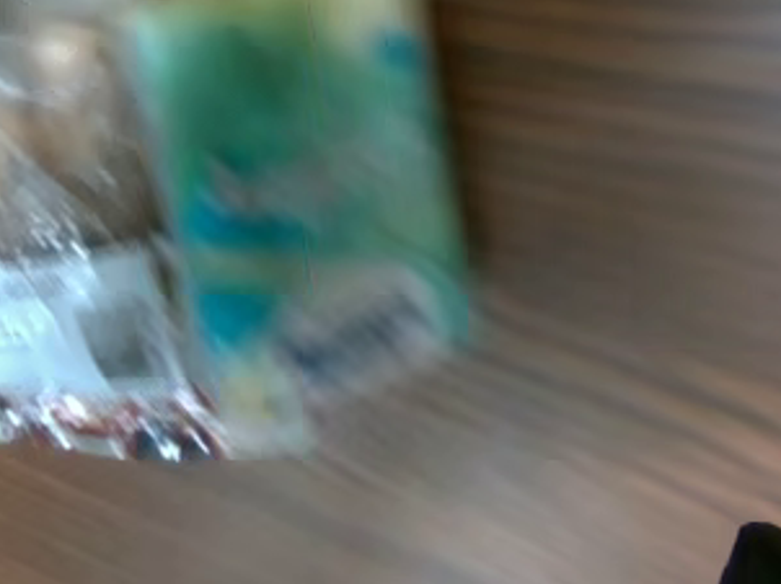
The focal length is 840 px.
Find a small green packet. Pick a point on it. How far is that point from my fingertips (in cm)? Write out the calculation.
Where the fingertips would meet: pixel (296, 562), depth ≈ 9.5 cm
Small green packet: pixel (283, 58), depth ≈ 13.8 cm
Forward = object depth - fingertip depth = 13.8 - 9.5 = 4.3 cm
Right of the fingertips ≈ -0.3 cm
Down from the fingertips ≈ -6.8 cm
Straight-line distance = √(forward² + right² + down²) = √(4.3² + (-0.3)² + (-6.8)²) = 8.1 cm
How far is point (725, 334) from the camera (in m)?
0.167
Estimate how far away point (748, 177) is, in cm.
15.5
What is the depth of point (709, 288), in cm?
16.4
